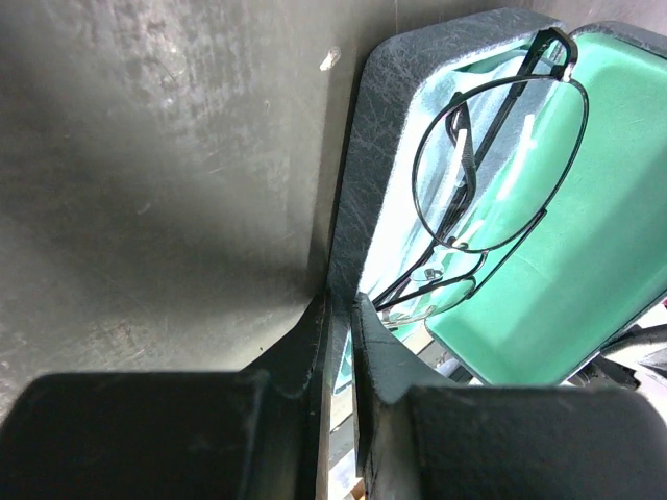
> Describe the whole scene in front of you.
My dark gripper fingers are at the edge of an open glasses case with a dark outside and a green lining. A pair of thin black-framed glasses rests in the case, which sits beside a scuffed grey-brown surface. Some cluttered objects are partly visible at the lower right.
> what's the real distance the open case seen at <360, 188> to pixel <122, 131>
around 5.8 centimeters
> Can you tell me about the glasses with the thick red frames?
The glasses I see have thin black frames, not thick red ones.
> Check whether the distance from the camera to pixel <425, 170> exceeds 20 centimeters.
nope
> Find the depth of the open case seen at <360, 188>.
around 10.6 centimeters
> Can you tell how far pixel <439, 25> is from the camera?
around 9.1 centimeters
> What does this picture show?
It shows your black gripper at the edge of an open, green-lined case holding a pair of black wire-framed glasses.
